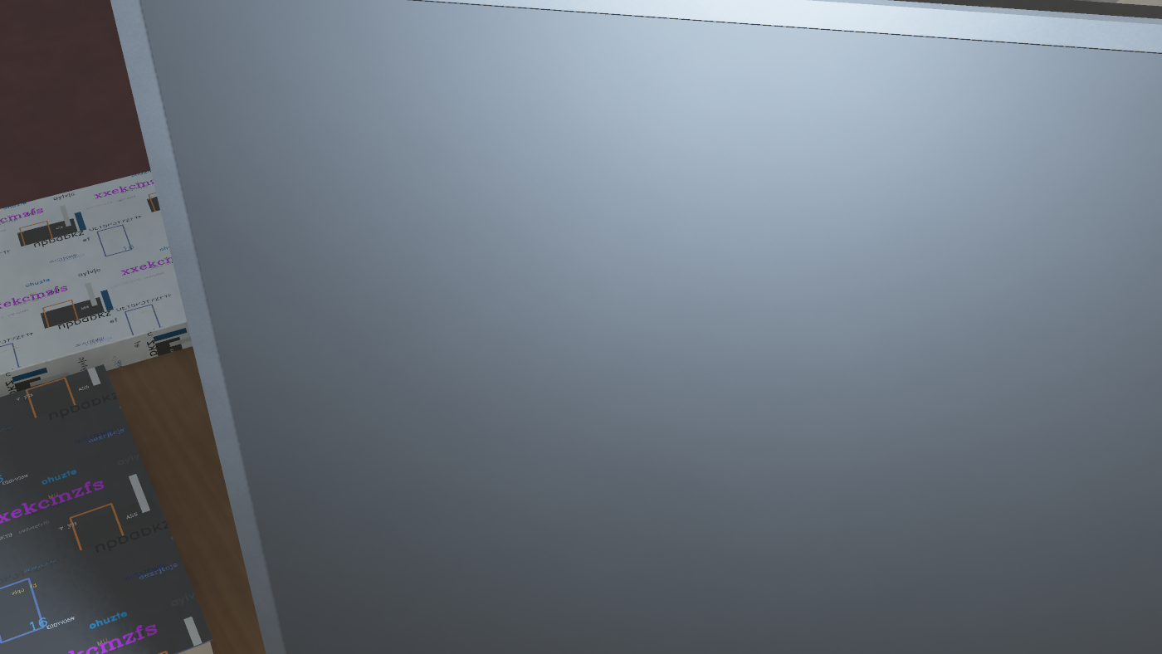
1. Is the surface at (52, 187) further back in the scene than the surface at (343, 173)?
yes
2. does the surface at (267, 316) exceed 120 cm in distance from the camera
no
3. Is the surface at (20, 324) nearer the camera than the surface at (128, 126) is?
yes
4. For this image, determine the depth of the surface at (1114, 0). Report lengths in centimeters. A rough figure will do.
52 cm
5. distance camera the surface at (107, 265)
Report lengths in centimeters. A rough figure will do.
106 cm
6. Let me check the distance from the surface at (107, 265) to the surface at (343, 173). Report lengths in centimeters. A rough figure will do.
63 cm
